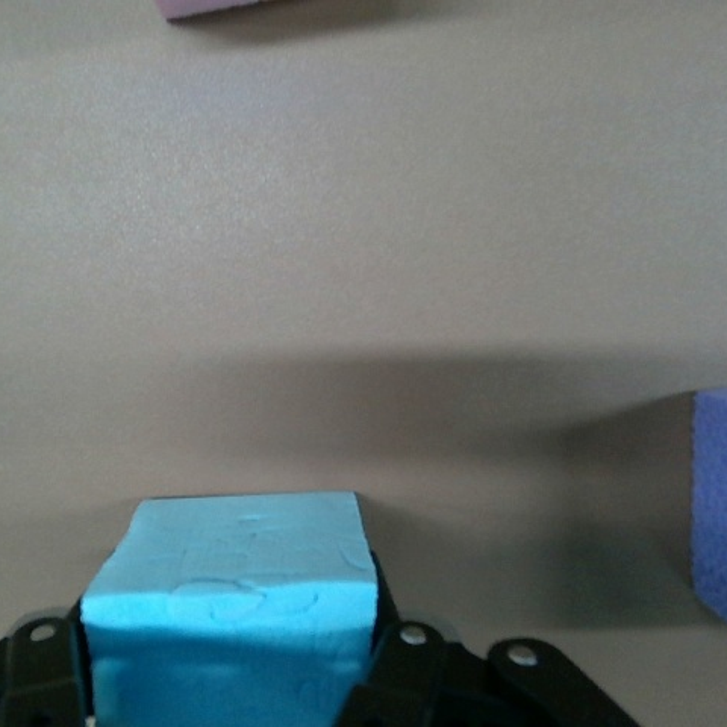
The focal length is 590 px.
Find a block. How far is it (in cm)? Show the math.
Location: (227, 614)
Edges: (82, 609), (374, 609)
Apparent span = 374 - 82 = 292 px
Actual span ≈ 5.8 cm
Distance = focal length × actual span / apparent span = 590 × 5.8 / 292 = 11.7 cm
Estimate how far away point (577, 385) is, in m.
0.167
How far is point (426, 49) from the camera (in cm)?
15.8
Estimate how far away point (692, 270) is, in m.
0.160
